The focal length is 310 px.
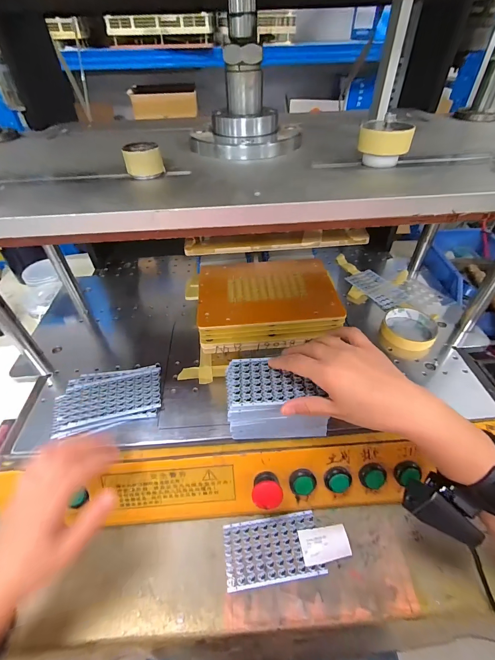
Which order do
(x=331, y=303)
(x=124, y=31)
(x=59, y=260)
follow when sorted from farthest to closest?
(x=124, y=31), (x=59, y=260), (x=331, y=303)

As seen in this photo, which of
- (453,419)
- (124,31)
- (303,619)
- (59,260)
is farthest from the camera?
(124,31)

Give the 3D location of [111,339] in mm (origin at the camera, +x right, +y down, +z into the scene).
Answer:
(-323, 23, 730)

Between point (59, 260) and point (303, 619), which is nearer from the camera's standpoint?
point (303, 619)

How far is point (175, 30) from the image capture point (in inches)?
46.95

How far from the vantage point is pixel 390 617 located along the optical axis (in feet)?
1.064

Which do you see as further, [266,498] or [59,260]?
[59,260]

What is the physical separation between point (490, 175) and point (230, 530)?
0.469m

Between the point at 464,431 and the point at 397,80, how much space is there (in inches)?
24.72

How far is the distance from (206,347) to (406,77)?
23.72 inches

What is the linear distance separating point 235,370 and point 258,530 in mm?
204

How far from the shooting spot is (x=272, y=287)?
1.483 ft

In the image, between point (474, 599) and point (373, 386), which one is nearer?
point (373, 386)

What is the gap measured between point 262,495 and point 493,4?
2.514ft

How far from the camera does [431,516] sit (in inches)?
10.70

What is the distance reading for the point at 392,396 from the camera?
26.7cm

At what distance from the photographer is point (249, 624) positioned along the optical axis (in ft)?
1.052

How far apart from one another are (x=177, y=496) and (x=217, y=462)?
0.072m

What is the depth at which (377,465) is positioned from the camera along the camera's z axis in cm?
37.5

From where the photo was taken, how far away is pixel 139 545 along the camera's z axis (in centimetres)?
36.9

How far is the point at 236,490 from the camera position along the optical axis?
37.5 cm

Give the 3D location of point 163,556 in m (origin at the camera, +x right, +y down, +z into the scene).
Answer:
(-0.099, 0.267, 0.362)

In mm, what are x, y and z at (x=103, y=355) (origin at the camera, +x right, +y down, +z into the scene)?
(-336, 60, 714)
